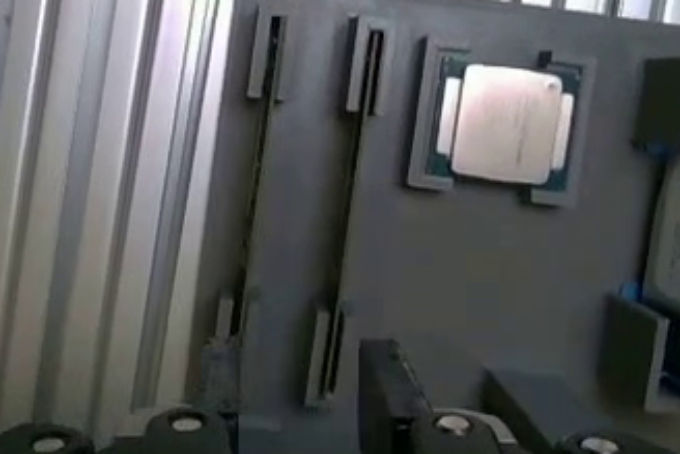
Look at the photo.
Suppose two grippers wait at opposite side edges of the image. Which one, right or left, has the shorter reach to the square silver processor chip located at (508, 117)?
Right.
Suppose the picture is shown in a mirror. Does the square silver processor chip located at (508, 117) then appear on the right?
No.
